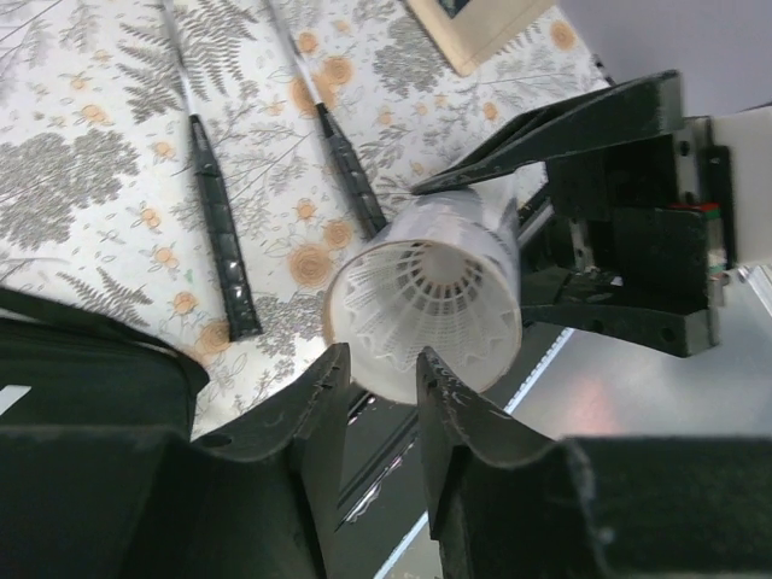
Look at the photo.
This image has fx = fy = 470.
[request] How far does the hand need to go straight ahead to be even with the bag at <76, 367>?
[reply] 10.4 cm
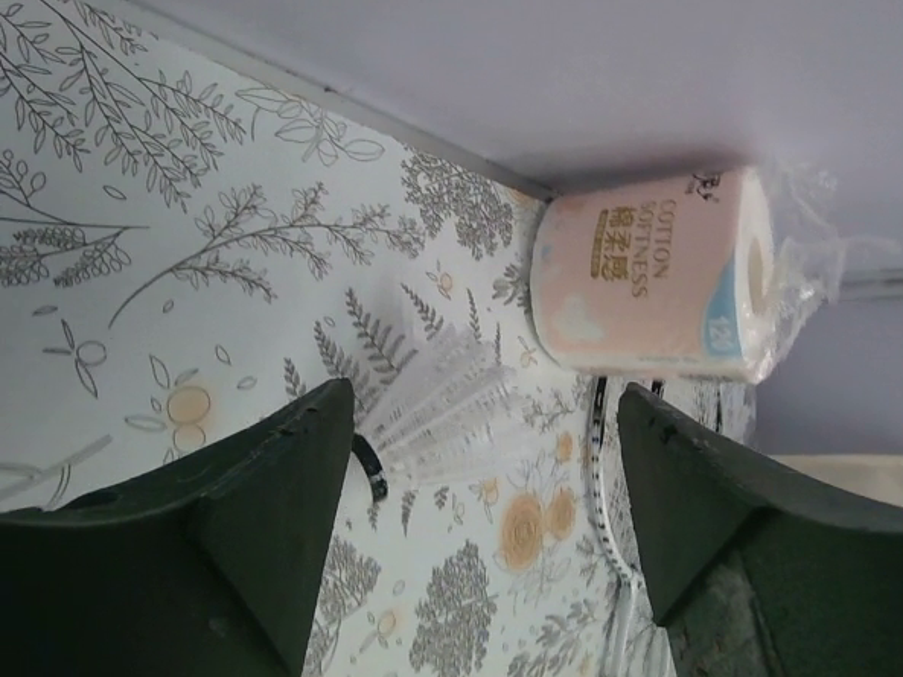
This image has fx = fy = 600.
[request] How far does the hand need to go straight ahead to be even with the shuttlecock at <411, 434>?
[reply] 3.8 cm
